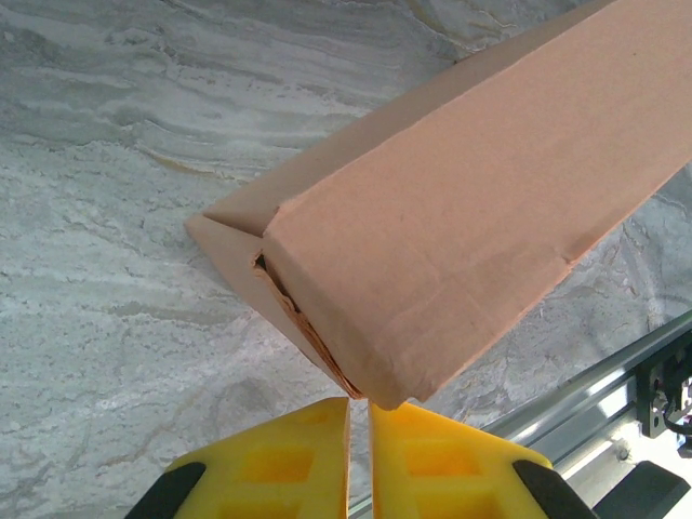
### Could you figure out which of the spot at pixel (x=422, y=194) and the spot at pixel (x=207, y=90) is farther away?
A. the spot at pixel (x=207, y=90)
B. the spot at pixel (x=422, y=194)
A

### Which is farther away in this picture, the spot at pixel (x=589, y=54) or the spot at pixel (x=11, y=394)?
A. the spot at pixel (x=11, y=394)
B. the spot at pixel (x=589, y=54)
A

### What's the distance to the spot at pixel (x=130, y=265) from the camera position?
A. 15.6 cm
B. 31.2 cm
A

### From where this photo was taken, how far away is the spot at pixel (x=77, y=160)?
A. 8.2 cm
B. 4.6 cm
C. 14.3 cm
C

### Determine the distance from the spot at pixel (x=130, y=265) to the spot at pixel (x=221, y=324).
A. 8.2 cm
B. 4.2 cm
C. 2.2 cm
B

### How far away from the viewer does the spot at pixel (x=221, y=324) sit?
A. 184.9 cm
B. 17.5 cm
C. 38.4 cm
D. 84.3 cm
B

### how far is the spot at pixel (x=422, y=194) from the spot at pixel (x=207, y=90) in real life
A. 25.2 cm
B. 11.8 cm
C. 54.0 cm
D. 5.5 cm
B

